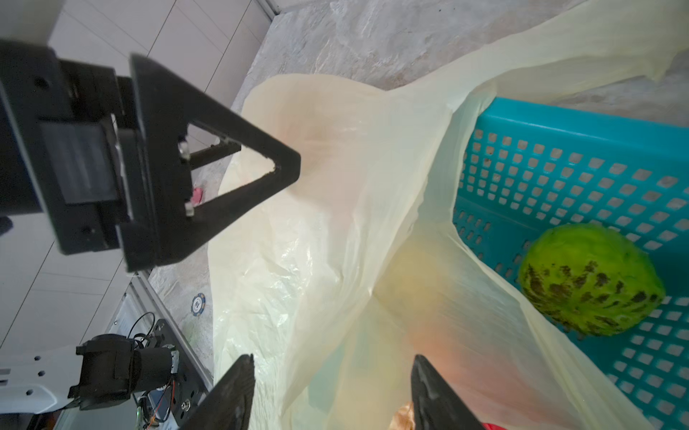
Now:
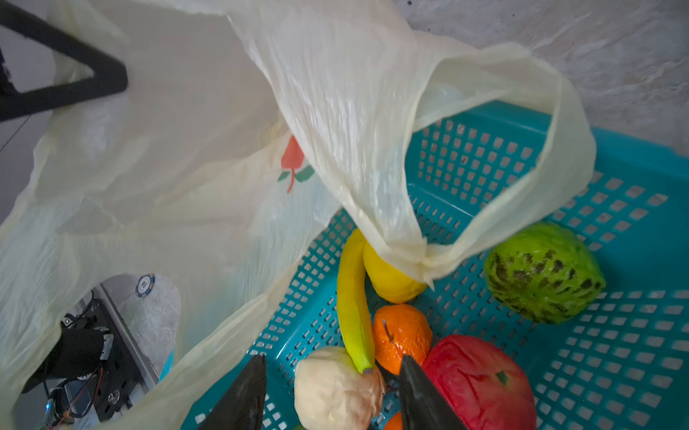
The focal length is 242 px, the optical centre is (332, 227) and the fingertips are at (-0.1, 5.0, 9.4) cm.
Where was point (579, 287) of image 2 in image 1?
[630, 301]
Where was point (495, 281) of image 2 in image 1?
[530, 294]
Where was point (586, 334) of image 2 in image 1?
[646, 347]
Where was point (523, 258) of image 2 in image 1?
[559, 271]
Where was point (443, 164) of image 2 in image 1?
[475, 171]
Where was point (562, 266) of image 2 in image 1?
[607, 280]
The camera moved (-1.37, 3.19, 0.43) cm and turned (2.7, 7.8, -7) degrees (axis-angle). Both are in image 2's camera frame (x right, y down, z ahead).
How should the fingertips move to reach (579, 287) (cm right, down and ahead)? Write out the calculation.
Same point in image 1: (630, 301)
Lens distortion: small
Corrected for the turn = (630, 301) rotated by (-2.7, -7.8, 7) degrees = (553, 333)
Parallax in y = 333 - 287 = 46 px
Pixels from centre = 333 - 227 = 106 px
Depth = (focal length * move down - pixels from centre * move ahead) / parallax = (242 * 3.19 - 106 * 0.43) / 46 = (771.98 - 45.58) / 46 = 726.4 / 46 = 15.8 cm
Right of the camera ≈ 16.2 cm
Down from the camera ≈ 3.6 cm
From the fingertips = (right, down, depth) - fingertips = (16.2, 3.6, 15.8) - (-0.1, 5.0, 9.4) = (16.3, -1.4, 6.4) cm
Between the fingers? no
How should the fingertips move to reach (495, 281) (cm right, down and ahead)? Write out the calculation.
Same point in image 1: (530, 294)
Lens distortion: small
Corrected for the turn = (530, 294) rotated by (-2.7, -7.8, 7) degrees = (474, 320)
Parallax in y = 320 - 281 = 39 px
Pixels from centre = 320 - 227 = 93 px
Depth = (focal length * move down - pixels from centre * move ahead) / parallax = (242 * 3.19 - 93 * 0.43) / 39 = (771.98 - 39.99) / 39 = 731.99 / 39 = 18.8 cm
Right of the camera ≈ 12.7 cm
Down from the camera ≈ 3.8 cm
From the fingertips = (right, down, depth) - fingertips = (12.7, 3.8, 18.8) - (-0.1, 5.0, 9.4) = (12.8, -1.2, 9.4) cm
Between the fingers? no
